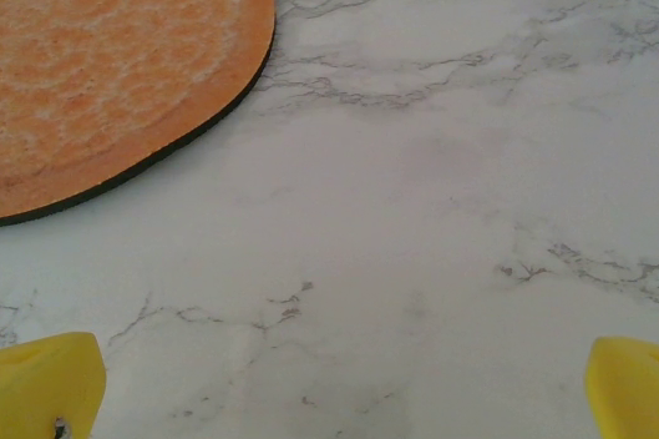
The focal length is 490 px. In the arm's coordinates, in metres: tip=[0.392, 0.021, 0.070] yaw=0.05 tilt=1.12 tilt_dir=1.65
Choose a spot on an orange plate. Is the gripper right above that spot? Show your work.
Orange plate: at (99, 43)
Spot straight below the gripper: (355, 427)
Error right in the image ≈ -0.123 m
Error up in the image ≈ 0.167 m
Image right, in the arm's axes = (cos(yaw), sin(yaw)) = (cos(0.05), sin(0.05)) = (0.999, 0.050)
Image up, in the arm's axes = (-sin(yaw), cos(yaw)) = (-0.050, 0.999)
Move = error right × image right + error up × image up = -0.123 × (0.999, 0.050) + 0.167 × (-0.050, 0.999) = (-0.131, 0.161) m
New position = tip + move = (0.392, 0.021) + (-0.131, 0.161) = (0.261, 0.182) m
Distance to move = √((-0.131)² + 0.161²) = 0.208 m
Lined up (within 0.02 m)? 0.208 ≥ 0.02, so no
